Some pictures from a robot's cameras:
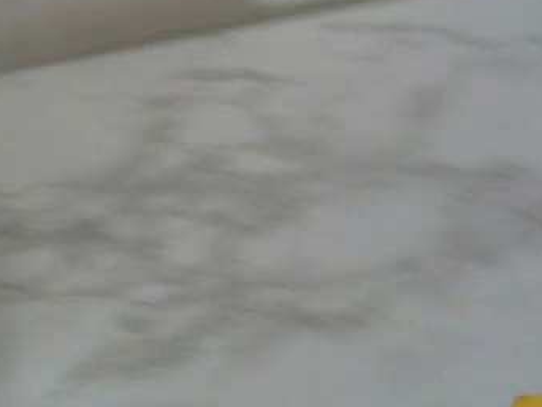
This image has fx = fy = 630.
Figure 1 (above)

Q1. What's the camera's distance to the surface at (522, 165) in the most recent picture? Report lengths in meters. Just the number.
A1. 0.387

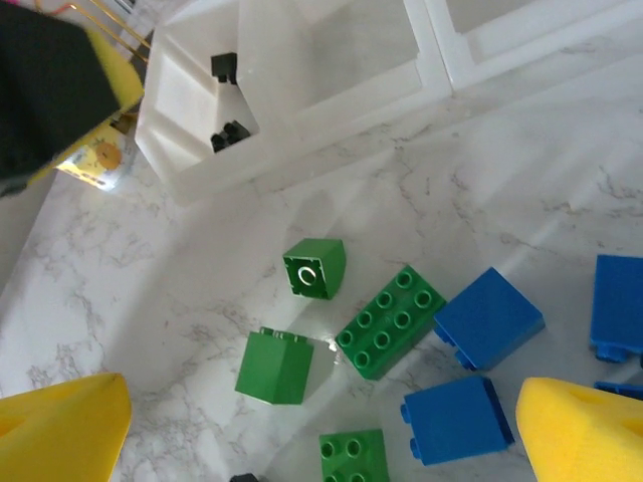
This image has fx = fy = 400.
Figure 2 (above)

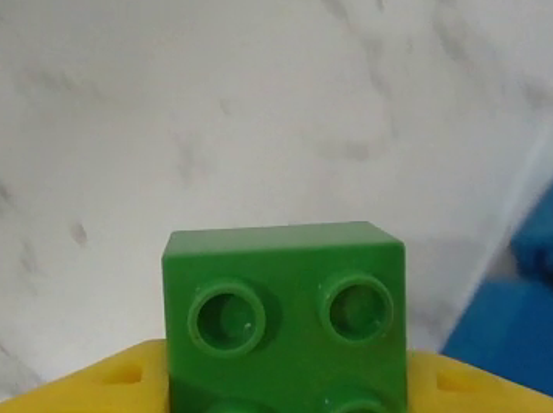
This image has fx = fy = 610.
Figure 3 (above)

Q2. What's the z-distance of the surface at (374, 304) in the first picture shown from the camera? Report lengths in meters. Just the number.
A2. 0.327

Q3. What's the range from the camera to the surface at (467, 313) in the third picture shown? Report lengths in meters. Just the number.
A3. 0.176

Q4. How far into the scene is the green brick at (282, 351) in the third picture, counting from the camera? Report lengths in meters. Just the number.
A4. 0.077

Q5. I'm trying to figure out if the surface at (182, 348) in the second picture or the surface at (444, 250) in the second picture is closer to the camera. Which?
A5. surface at (444, 250) in the second picture

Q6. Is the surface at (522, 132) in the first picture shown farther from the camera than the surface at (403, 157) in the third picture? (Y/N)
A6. Y

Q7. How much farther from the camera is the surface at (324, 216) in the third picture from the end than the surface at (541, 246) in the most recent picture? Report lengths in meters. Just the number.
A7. 0.198

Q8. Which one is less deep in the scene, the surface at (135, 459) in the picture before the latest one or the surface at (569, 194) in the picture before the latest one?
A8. surface at (569, 194) in the picture before the latest one

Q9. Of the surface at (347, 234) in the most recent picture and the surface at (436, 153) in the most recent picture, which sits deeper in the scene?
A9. surface at (436, 153) in the most recent picture

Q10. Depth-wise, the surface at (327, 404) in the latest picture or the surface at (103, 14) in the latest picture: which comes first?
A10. surface at (327, 404) in the latest picture

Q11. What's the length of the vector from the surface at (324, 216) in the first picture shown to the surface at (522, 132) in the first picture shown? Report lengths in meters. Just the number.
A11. 0.140

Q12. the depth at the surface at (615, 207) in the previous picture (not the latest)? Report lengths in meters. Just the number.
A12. 0.202

